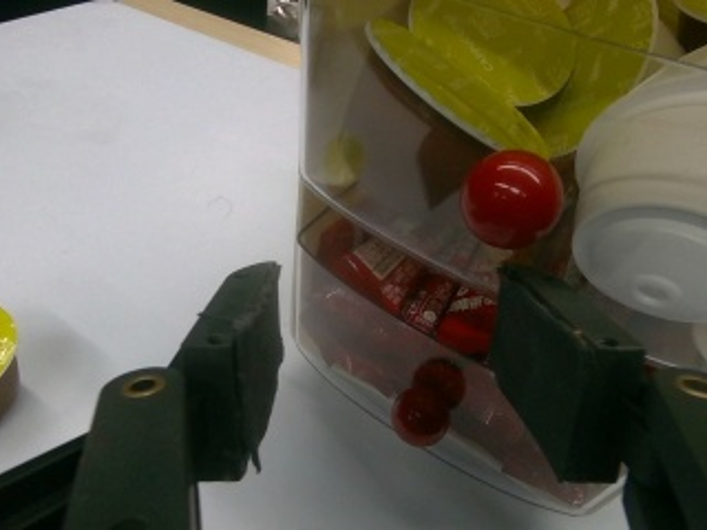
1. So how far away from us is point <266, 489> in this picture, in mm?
Point <266, 489> is at a depth of 178 mm.
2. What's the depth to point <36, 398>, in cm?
Point <36, 398> is at a depth of 19.1 cm.
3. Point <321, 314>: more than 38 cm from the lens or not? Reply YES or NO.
NO
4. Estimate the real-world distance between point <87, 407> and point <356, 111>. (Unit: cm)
The 3D distance between point <87, 407> and point <356, 111> comes to 16.0 cm.
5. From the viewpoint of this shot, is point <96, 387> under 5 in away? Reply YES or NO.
NO
